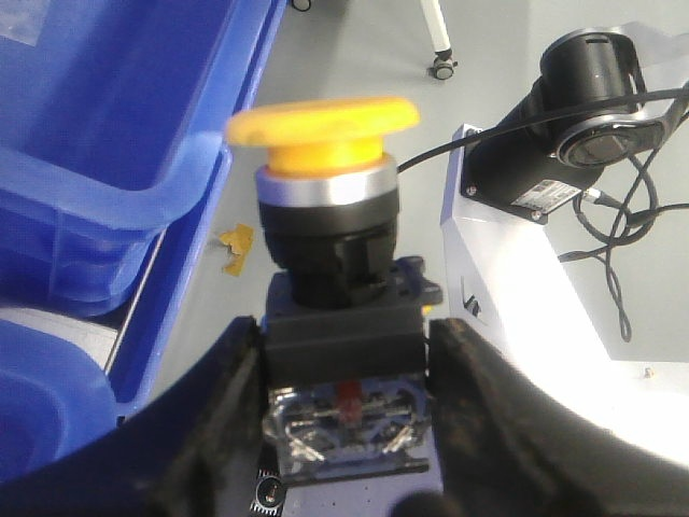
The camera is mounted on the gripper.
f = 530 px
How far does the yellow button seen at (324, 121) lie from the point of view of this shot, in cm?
~9.1 cm
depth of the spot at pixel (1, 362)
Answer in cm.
~15.9 cm
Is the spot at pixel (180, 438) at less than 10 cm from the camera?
yes
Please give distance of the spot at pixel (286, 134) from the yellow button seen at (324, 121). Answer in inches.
~0.3 in
